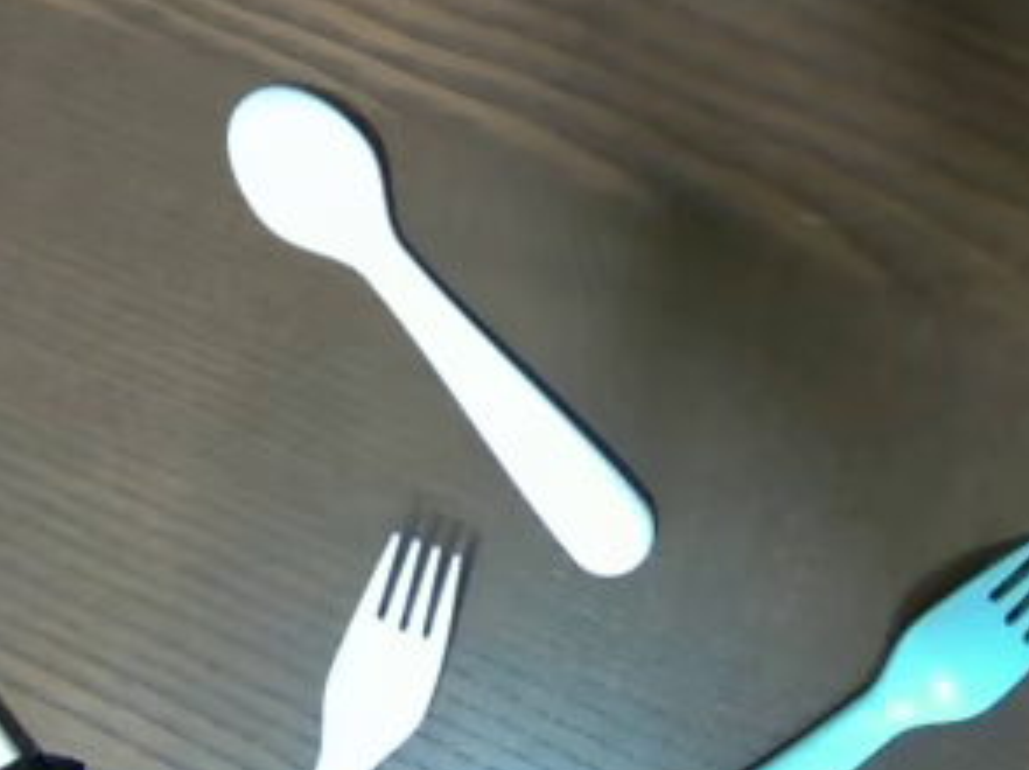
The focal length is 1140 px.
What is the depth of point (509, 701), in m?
0.281
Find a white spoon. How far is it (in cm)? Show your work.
Pixel: (306, 166)
Edge pixels: (241, 100), (649, 544)
Apparent size = √((649 − 241)² + (544 − 100)²) = 603 px
Physical size ≈ 15.8 cm
Depth = focal length × physical size ÷ apparent size = 1140 × 15.8 ÷ 603 = 29.9 cm
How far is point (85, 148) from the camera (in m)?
0.306
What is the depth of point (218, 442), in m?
0.293
